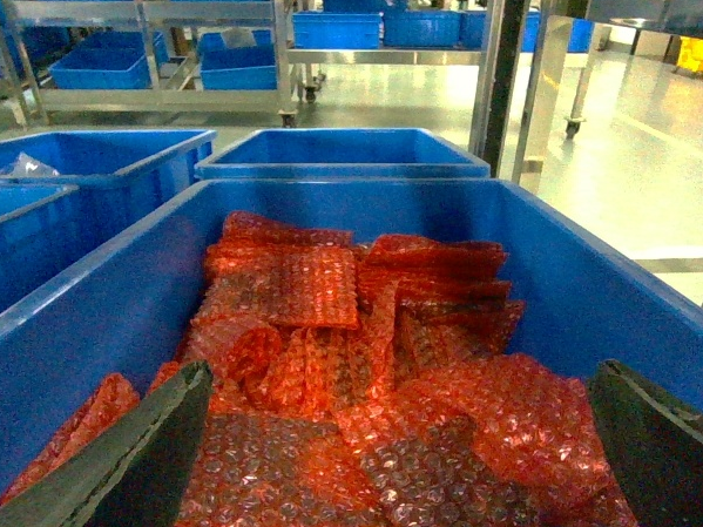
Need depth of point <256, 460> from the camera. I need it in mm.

231 millimetres

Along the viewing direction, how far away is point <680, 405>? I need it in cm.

8.4 centimetres

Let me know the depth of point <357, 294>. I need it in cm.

42.0 centimetres

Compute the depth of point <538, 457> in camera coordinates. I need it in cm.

23.2 centimetres

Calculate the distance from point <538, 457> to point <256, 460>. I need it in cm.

14.0 centimetres

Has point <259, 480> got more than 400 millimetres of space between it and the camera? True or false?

False

